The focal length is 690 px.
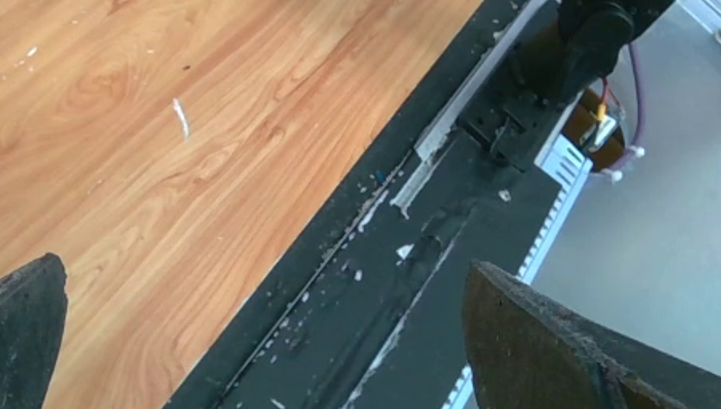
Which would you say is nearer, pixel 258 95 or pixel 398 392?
pixel 398 392

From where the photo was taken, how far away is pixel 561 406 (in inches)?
4.12

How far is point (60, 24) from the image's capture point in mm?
442

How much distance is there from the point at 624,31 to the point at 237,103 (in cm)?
28.0

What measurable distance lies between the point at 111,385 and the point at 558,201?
0.381 metres

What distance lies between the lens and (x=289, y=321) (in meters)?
0.441

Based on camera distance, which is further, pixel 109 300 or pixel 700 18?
pixel 700 18

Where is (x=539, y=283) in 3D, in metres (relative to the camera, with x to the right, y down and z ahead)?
(0.132, 0.059, 0.547)

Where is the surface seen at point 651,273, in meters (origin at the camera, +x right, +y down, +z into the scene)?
(0.236, 0.056, 0.607)

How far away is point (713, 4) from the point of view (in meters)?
0.806

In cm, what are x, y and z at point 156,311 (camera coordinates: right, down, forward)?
(-12.2, 6.4, 40.2)

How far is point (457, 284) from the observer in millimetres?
509

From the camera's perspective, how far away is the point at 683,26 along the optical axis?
2.560 ft

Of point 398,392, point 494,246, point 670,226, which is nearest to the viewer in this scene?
point 398,392

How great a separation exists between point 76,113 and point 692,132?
1.888 ft

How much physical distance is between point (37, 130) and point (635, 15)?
417 millimetres

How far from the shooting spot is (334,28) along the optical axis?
1.812 feet

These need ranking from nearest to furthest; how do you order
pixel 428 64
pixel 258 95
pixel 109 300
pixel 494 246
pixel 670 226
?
pixel 109 300 < pixel 258 95 < pixel 494 246 < pixel 428 64 < pixel 670 226

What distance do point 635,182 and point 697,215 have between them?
0.070 m

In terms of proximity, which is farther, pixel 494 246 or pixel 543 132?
pixel 543 132

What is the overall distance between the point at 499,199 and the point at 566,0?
0.509ft

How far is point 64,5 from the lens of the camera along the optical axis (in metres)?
0.448

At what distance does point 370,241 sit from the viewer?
49.3cm
